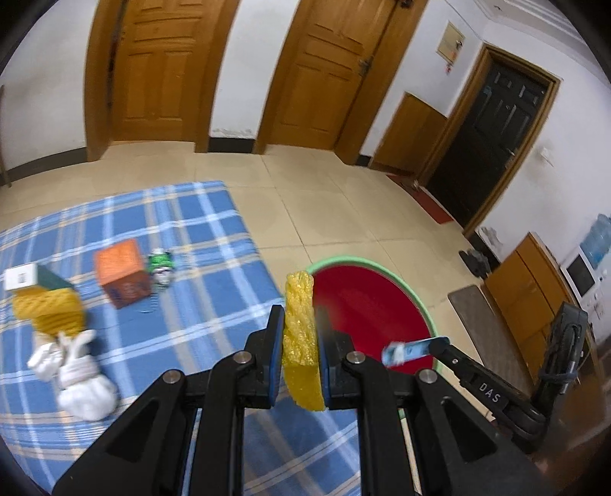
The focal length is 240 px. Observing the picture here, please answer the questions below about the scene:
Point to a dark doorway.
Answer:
(493, 130)

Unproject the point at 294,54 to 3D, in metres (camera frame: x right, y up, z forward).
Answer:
(-0.056, 1.386, 1.213)

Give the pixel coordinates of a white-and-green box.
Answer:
[29,277]

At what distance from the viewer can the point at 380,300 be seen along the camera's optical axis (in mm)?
391

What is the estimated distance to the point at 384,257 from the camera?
1286 millimetres

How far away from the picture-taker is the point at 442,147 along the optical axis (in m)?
2.10

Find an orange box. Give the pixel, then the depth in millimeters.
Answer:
[122,279], 164 millimeters

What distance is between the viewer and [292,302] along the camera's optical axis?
0.12 metres

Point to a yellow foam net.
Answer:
[300,336]

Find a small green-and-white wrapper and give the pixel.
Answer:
[162,265]

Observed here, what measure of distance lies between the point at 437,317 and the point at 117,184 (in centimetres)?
198.3

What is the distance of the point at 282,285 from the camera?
953 millimetres

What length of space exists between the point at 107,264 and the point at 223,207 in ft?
0.64

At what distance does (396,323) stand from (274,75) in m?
1.63

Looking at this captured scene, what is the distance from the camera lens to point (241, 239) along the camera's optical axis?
295 mm

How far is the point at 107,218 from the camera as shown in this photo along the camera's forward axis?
0.801ft

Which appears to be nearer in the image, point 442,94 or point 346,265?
point 346,265

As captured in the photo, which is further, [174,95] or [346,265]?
[174,95]

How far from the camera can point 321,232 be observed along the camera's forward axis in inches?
49.79

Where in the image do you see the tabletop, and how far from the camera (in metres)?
(214,275), 0.247 metres

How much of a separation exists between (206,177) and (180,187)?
1114 mm

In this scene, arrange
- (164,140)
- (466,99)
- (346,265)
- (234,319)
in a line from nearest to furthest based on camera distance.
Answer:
(234,319) → (346,265) → (164,140) → (466,99)

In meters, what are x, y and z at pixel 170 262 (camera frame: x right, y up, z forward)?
(-0.145, -0.011, 0.227)
